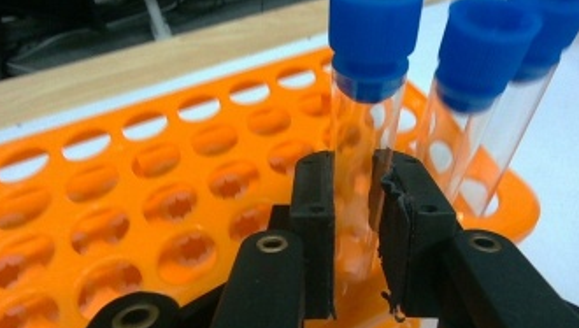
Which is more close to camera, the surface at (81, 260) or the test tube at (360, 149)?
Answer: test tube at (360, 149)
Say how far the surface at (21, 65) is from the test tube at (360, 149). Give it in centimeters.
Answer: 181
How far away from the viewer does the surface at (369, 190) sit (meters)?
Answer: 0.08
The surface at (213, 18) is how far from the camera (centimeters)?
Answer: 167
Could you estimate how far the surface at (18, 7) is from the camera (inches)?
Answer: 61
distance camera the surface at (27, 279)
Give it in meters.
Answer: 0.12
